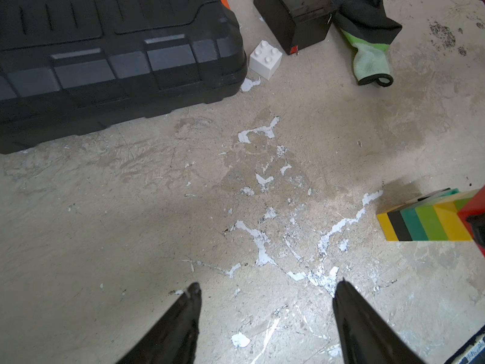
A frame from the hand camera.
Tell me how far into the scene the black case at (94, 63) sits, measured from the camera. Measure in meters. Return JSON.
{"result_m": 0.160}
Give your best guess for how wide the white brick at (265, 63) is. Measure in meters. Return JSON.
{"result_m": 0.036}
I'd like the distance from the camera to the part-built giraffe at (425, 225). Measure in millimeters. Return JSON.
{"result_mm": 194}
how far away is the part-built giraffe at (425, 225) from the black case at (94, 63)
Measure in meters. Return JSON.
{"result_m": 0.313}
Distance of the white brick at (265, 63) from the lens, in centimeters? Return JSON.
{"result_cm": 26.2}
